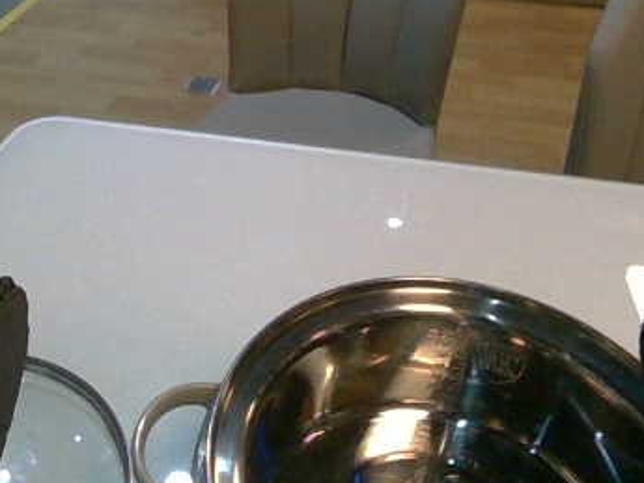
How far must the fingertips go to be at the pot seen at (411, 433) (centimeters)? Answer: Approx. 36.4cm.
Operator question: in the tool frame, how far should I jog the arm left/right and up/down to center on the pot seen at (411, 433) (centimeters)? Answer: 7.7cm to the right, then 28.5cm down.
